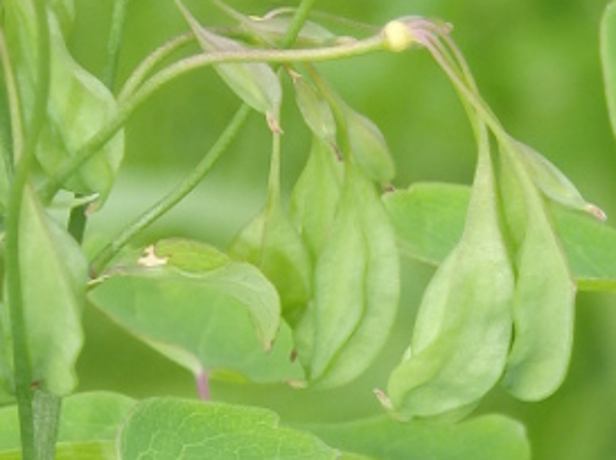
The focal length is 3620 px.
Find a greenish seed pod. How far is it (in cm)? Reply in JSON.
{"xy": [461, 314], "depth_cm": 18.8}
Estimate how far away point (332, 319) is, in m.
0.189
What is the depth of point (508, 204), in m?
0.189
